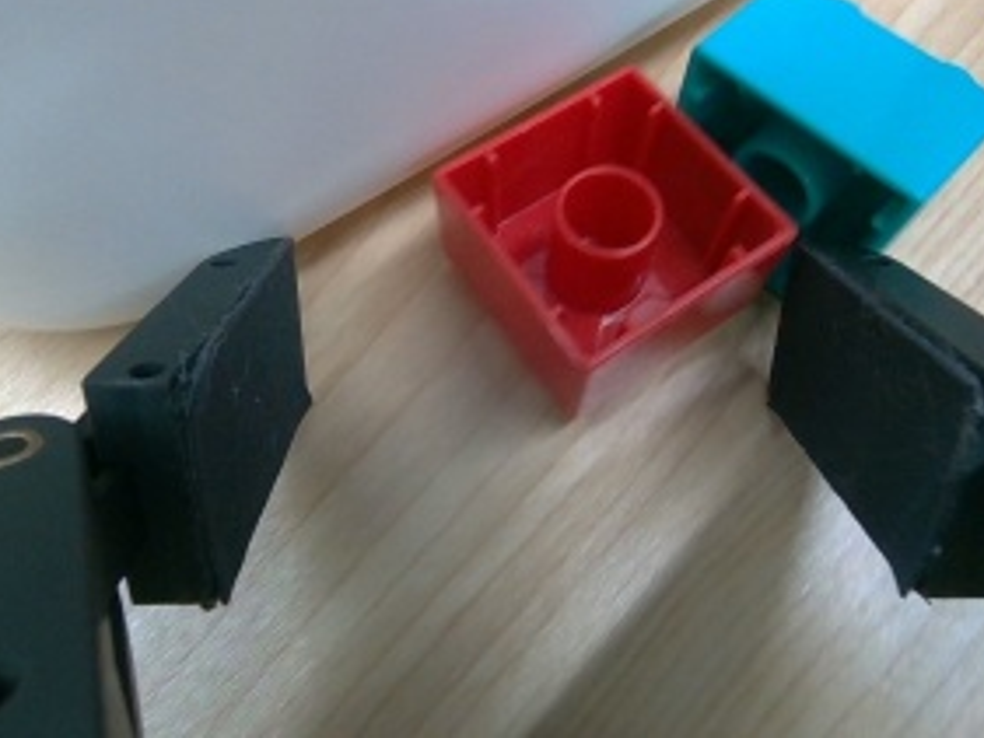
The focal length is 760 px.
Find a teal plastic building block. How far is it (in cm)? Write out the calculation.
Position in the image: (845, 117)
Endpoints: (739, 14), (930, 193)
Span in the image = sqrt((930 - 739)^2 + (193 - 14)^2) = 262 px
Real span: about 3.3 cm
Distance = focal length * real span / span in the image = 760 * 3.3 / 262 = 9.6 cm
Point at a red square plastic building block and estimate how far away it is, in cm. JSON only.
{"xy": [635, 211], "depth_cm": 9.7}
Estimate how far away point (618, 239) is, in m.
0.103
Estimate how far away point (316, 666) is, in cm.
9.2
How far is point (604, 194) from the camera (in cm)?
9.8
